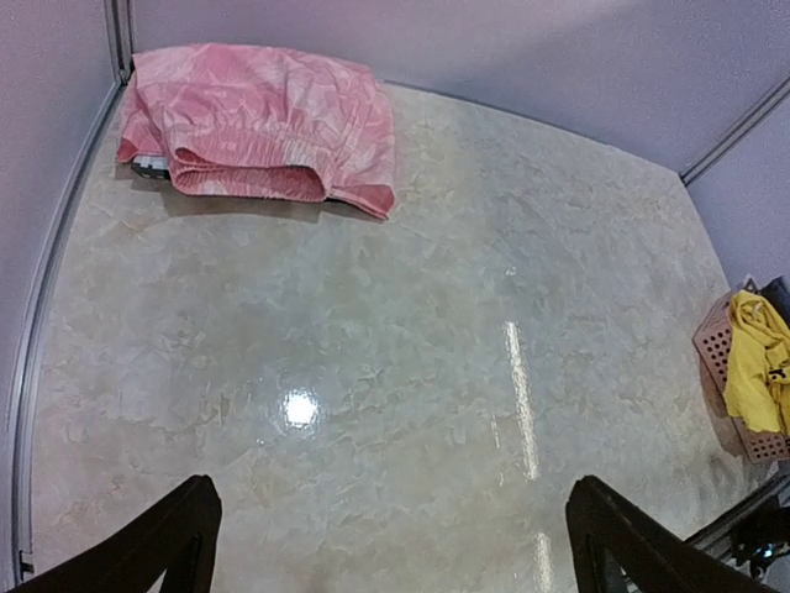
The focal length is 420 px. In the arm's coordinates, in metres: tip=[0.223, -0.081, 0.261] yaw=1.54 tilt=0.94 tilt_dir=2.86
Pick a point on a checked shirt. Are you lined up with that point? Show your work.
Checked shirt: pixel (149, 164)
Spot straight below the gripper: (290, 490)
Gap right in the picture: about -0.183 m
Gap up in the picture: about 0.283 m
Picture right, in the arm's axes = (cos(yaw), sin(yaw)) = (cos(1.54), sin(1.54)) = (0.031, 1.000)
Picture up, in the arm's axes = (-sin(yaw), cos(yaw)) = (-1.000, 0.031)
Move = gap right * picture right + gap up * picture up = -0.183 * (0.031, 1.000) + 0.283 * (-1.000, 0.031) = (-0.289, -0.174) m
Goal = tip + move = (0.223, -0.081) + (-0.289, -0.174) = (-0.066, -0.255) m
Length of the move = sqrt((-0.289)^2 + (-0.174)^2) = 0.337 m
Lined up (within 0.02 m)? 0.337 >= 0.02, so no
